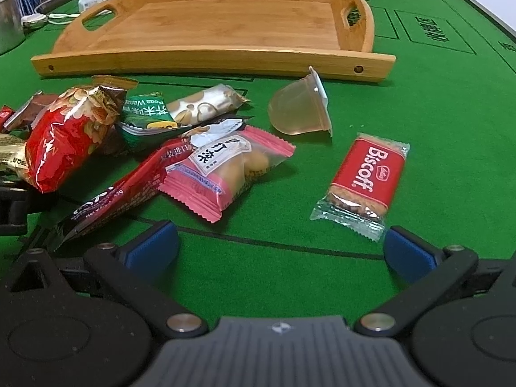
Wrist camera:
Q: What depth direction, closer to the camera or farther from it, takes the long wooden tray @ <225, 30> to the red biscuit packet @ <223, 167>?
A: closer
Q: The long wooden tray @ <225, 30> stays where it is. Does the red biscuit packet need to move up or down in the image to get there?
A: up
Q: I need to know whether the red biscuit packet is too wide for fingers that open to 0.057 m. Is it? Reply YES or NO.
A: NO
